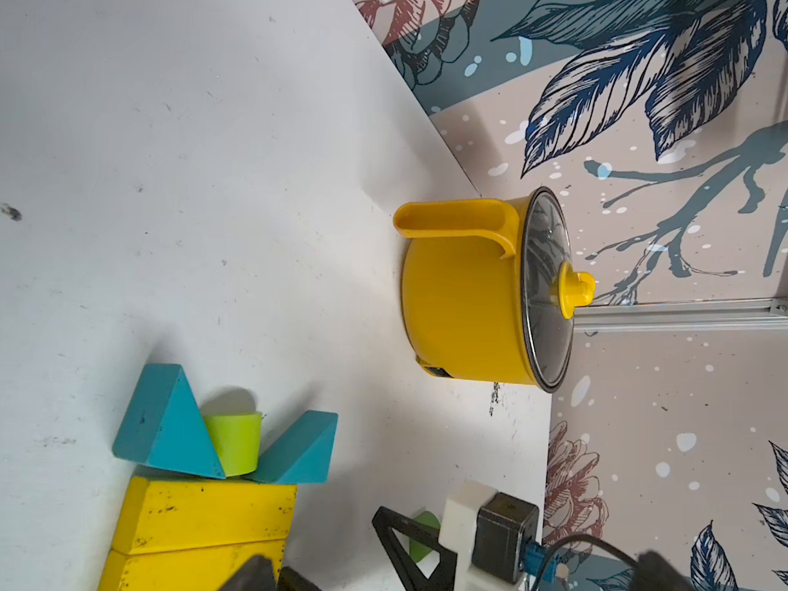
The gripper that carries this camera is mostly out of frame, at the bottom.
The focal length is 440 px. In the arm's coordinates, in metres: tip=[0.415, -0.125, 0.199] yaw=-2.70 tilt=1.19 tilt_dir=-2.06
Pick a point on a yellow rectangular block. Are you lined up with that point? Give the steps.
Yellow rectangular block: pixel (172, 515)
Going straight down, the gripper lands at: (46, 484)
Error right in the image ≈ 0.042 m
Error up in the image ≈ -0.020 m
Image right, in the arm's axes = (cos(yaw), sin(yaw)) = (cos(-2.70), sin(-2.70)) = (-0.904, -0.427)
Image up, in the arm's axes = (-sin(yaw), cos(yaw)) = (0.427, -0.904)
Move = error right * image right + error up * image up = 0.042 * (-0.904, -0.427) + (-0.020) * (0.427, -0.904) = (-0.047, 0.000) m
Target = tip + move = (0.415, -0.125) + (-0.047, 0.000) = (0.368, -0.125) m
Length of the move = sqrt((-0.047)^2 + 0.000^2) = 0.047 m
Lined up (within 0.02 m)? 0.047 >= 0.02, so no
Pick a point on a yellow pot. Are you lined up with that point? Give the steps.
Yellow pot: pixel (495, 289)
Going straight down, the gripper lands at: (46, 484)
Error right in the image ≈ 0.225 m
Error up in the image ≈ 0.105 m
Image right, in the arm's axes = (cos(yaw), sin(yaw)) = (cos(-2.70), sin(-2.70)) = (-0.904, -0.427)
Image up, in the arm's axes = (-sin(yaw), cos(yaw)) = (0.427, -0.904)
Move = error right * image right + error up * image up = 0.225 * (-0.904, -0.427) + 0.105 * (0.427, -0.904) = (-0.159, -0.191) m
Target = tip + move = (0.415, -0.125) + (-0.159, -0.191) = (0.256, -0.316) m
Length of the move = sqrt((-0.159)^2 + (-0.191)^2) = 0.249 m
Lined up (within 0.02 m)? 0.249 >= 0.02, so no
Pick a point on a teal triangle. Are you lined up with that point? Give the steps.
Teal triangle: pixel (293, 461)
Going straight down, the gripper lands at: (46, 484)
Error right in the image ≈ 0.103 m
Error up in the image ≈ -0.004 m
Image right, in the arm's axes = (cos(yaw), sin(yaw)) = (cos(-2.70), sin(-2.70)) = (-0.904, -0.427)
Image up, in the arm's axes = (-sin(yaw), cos(yaw)) = (0.427, -0.904)
Move = error right * image right + error up * image up = 0.103 * (-0.904, -0.427) + (-0.004) * (0.427, -0.904) = (-0.095, -0.040) m
Target = tip + move = (0.415, -0.125) + (-0.095, -0.040) = (0.320, -0.165) m
Length of the move = sqrt((-0.095)^2 + (-0.040)^2) = 0.103 m
Lined up (within 0.02 m)? 0.103 >= 0.02, so no
